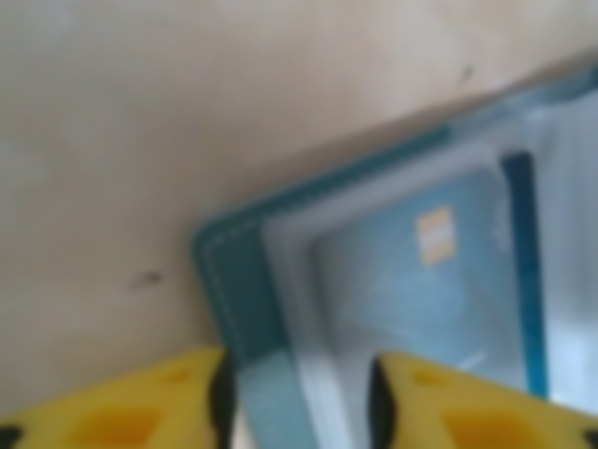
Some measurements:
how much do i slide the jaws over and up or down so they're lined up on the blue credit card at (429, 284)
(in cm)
right: 2.6 centimetres / up: 0.4 centimetres
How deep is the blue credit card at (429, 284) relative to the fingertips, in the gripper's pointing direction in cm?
2.0 centimetres
